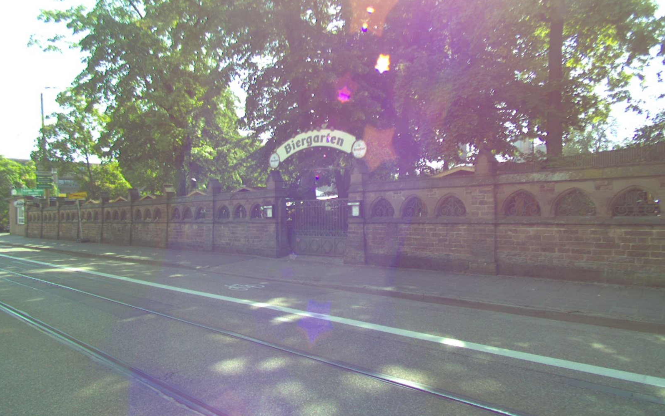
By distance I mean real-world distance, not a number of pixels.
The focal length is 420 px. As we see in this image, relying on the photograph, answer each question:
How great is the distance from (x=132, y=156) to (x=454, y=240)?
21858 mm

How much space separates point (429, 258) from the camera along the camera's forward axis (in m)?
10.5

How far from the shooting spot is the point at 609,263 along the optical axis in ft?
27.4

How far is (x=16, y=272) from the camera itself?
11.7 m

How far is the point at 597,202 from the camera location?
8559 millimetres

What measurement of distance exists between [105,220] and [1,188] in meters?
35.2

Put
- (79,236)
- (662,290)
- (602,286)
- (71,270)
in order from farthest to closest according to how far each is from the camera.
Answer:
(79,236) > (71,270) > (602,286) > (662,290)

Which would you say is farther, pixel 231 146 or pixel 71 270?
pixel 231 146

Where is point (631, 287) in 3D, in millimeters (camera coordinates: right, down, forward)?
(5317, 1390, 7867)

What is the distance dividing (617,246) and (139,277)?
1079 cm

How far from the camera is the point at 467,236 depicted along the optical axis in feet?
32.9

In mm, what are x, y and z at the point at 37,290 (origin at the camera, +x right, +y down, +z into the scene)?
(-6323, 1715, 8427)

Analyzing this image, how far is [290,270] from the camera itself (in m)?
11.5

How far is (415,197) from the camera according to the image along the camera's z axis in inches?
438

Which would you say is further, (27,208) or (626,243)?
(27,208)

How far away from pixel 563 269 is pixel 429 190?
3.32 metres

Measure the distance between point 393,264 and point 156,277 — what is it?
6358 millimetres

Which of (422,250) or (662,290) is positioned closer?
(662,290)

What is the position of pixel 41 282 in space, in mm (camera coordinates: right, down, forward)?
(-7199, 1789, 9713)

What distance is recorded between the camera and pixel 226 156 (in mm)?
26660

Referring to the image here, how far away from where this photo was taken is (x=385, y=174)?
12.9 metres

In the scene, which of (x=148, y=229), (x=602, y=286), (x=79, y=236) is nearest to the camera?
(x=602, y=286)

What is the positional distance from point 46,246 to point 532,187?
26091 mm
